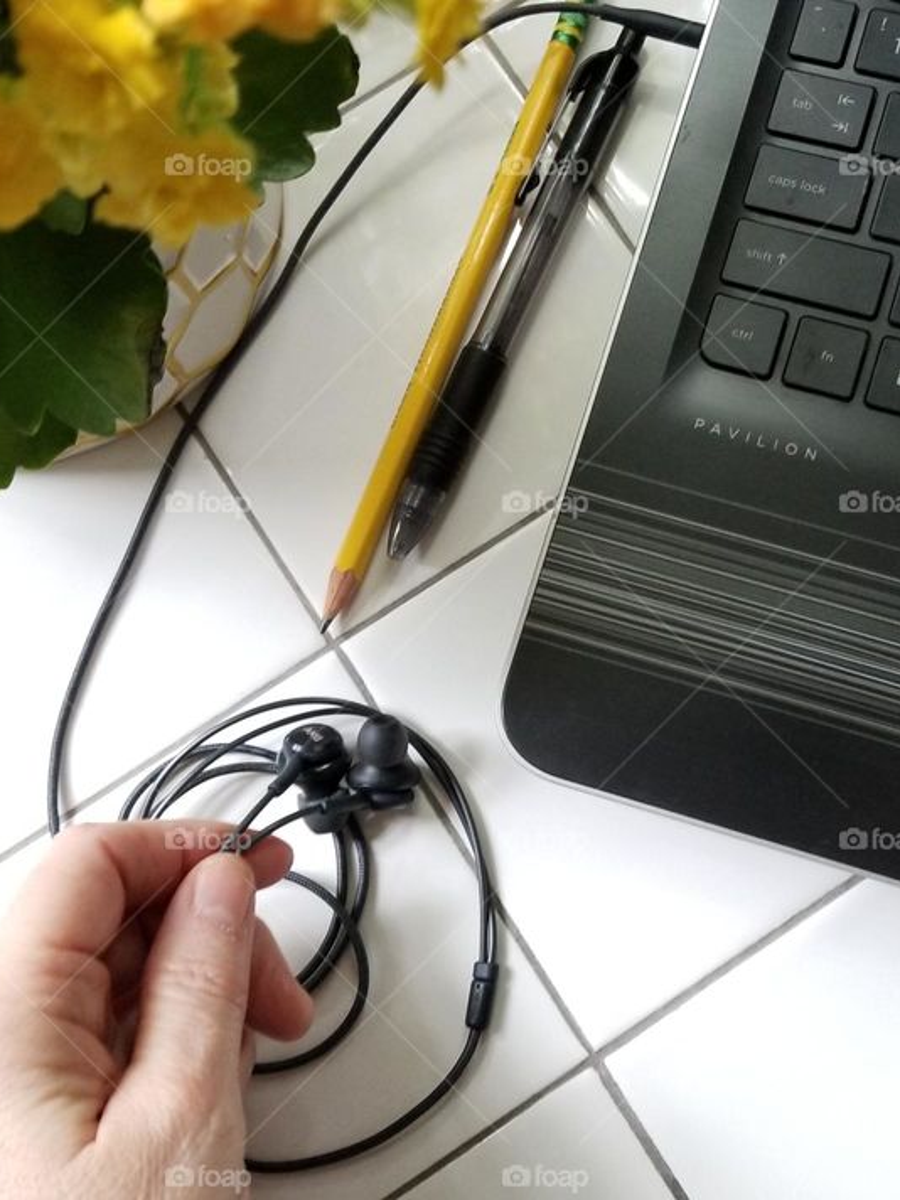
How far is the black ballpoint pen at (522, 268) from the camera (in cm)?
49.5
